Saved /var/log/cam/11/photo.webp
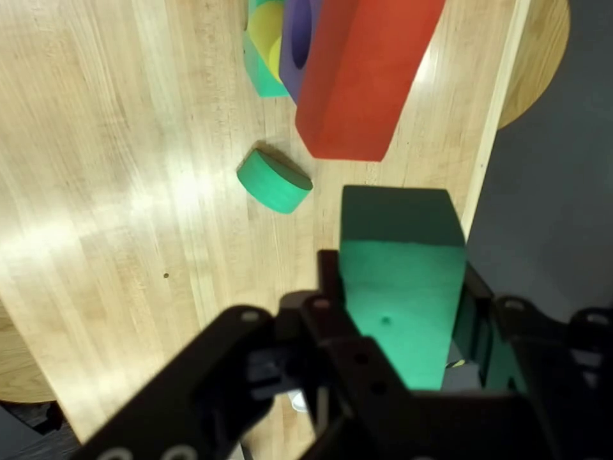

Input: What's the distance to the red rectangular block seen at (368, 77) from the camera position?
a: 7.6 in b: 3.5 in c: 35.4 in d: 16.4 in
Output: a
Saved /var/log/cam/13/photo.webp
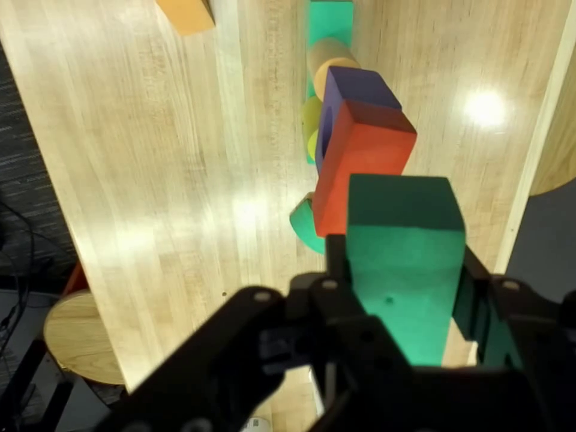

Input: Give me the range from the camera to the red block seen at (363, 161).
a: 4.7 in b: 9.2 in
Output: b
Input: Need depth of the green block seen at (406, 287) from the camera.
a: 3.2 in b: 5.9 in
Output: b
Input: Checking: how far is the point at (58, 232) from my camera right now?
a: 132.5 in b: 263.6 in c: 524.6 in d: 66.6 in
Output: d
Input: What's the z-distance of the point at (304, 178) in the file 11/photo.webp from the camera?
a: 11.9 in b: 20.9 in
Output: b
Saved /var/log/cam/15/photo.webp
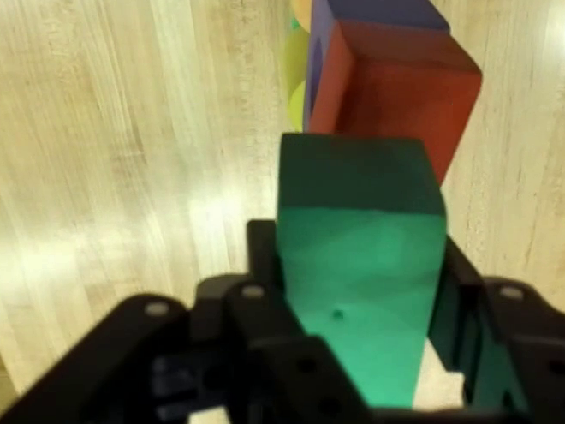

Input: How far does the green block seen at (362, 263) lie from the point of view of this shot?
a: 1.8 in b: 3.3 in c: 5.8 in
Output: c
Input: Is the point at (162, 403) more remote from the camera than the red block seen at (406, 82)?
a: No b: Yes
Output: a
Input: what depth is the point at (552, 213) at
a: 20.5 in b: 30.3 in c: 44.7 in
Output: a
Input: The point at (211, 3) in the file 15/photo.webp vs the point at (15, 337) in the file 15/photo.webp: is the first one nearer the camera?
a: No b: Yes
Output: b
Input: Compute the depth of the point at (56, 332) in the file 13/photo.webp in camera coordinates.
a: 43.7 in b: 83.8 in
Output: a
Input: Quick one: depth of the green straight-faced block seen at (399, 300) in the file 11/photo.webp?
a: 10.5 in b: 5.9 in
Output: b
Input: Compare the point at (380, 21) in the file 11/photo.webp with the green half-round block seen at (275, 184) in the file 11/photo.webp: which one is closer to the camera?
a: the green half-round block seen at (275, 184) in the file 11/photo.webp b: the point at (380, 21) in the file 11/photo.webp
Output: b
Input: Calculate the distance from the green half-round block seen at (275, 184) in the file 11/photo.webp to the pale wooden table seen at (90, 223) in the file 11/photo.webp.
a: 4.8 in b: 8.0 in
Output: b
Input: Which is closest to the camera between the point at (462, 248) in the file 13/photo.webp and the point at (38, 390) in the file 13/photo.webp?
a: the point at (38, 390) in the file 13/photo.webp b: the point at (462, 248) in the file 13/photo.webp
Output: b
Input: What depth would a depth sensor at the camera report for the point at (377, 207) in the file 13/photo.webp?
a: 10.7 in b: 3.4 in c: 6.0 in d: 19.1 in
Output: c
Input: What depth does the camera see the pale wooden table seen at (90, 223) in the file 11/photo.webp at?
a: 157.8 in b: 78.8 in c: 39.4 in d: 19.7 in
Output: d
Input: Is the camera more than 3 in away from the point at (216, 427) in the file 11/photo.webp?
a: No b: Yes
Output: b
